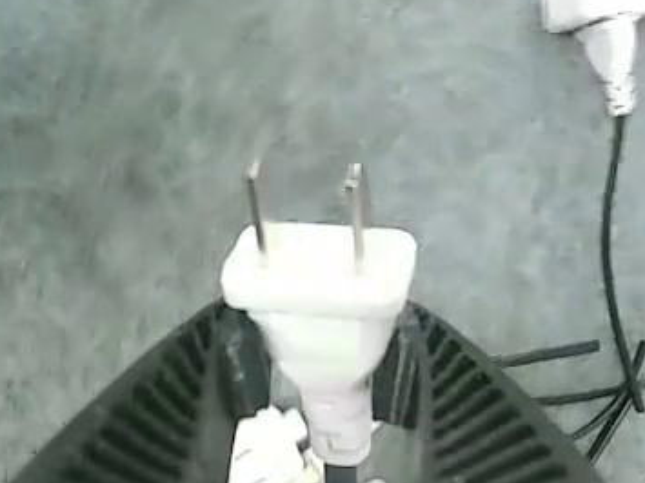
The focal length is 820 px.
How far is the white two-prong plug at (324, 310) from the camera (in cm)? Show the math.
Real size ~ 2.4 cm
Edges: (223, 285), (393, 327)
Size in pixels = sqrt((393 - 223)**2 + (327 - 285)**2) = 175 px
Distance = focal length * real size / size in pixels = 820 * 2.4 / 175 = 11.2 cm
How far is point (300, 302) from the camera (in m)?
0.108
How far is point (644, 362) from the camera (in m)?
0.362
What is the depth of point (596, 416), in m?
0.350
